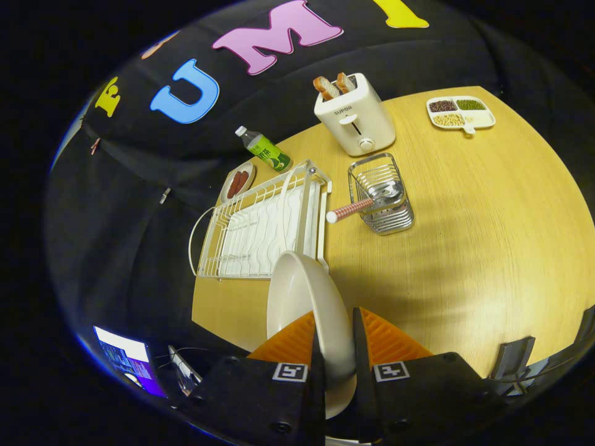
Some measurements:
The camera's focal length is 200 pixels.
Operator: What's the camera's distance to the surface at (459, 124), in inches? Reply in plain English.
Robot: The depth of the surface at (459, 124) is 10.6 inches.
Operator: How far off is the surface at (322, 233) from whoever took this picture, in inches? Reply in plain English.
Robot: The distance between the lens and the surface at (322, 233) is 15.2 inches.
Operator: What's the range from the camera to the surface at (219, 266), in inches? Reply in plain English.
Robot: The surface at (219, 266) has a depth from the camera of 23.9 inches.
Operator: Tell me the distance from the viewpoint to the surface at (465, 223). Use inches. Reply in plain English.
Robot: The surface at (465, 223) lies at roughly 8.7 inches from the camera.
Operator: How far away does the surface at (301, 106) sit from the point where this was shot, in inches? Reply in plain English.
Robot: From where the picture was taken, the surface at (301, 106) is about 24.0 inches away.
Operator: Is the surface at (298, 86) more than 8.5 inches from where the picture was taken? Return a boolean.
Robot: True
